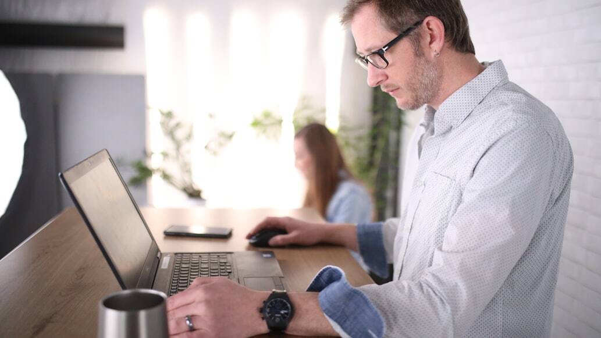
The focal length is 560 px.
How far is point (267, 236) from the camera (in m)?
1.774
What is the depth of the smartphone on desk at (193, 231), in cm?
189.3
